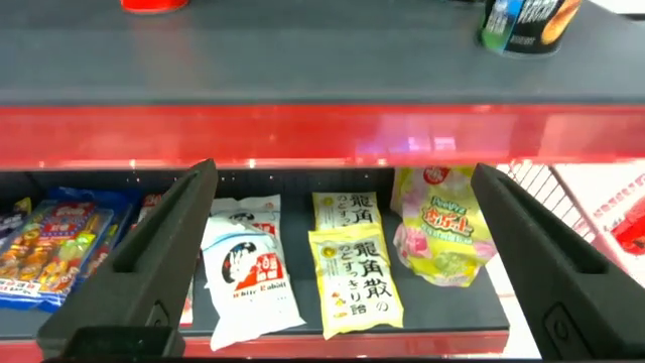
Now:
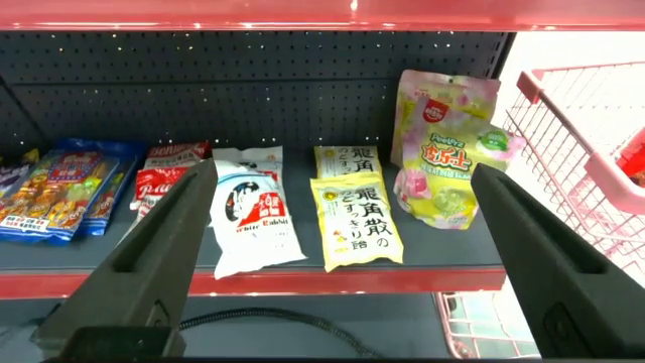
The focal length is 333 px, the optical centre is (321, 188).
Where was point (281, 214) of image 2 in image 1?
[279, 276]
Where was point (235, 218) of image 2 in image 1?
[232, 280]
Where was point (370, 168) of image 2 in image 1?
[369, 219]
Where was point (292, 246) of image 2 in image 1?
[290, 312]
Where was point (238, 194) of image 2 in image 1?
[235, 255]
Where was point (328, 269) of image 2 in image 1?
[326, 337]
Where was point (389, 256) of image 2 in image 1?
[389, 322]
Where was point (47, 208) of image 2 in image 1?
[39, 269]
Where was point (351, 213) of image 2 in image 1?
[350, 272]
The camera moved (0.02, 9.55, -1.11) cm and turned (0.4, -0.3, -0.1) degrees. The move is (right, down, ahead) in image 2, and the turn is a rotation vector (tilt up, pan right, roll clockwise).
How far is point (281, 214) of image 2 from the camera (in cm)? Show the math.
In image 1: (279, 276)
Lens distortion: small
Without the rotation = (279, 276) rotated by (-0.4, 0.3, 0.1) degrees = (281, 278)
Parallax in y = 278 - 214 = 64 px
Pixels from centre = 278 - 188 = 90 px
Depth = (focal length * move down - pixels from centre * move ahead) / parallax = (333 * 9.55 - 90 * (-1.11)) / 64 = (3180.15 - (-99.9)) / 64 = 3280.05 / 64 = 51.3 cm
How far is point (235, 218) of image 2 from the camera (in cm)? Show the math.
In image 1: (232, 280)
Lens distortion: small
Without the rotation = (232, 280) rotated by (-0.4, 0.3, 0.1) degrees = (234, 282)
Parallax in y = 282 - 218 = 64 px
Pixels from centre = 282 - 188 = 94 px
Depth = (focal length * move down - pixels from centre * move ahead) / parallax = (333 * 9.55 - 94 * (-1.11)) / 64 = (3180.15 - (-104.34)) / 64 = 3284.49 / 64 = 51.3 cm
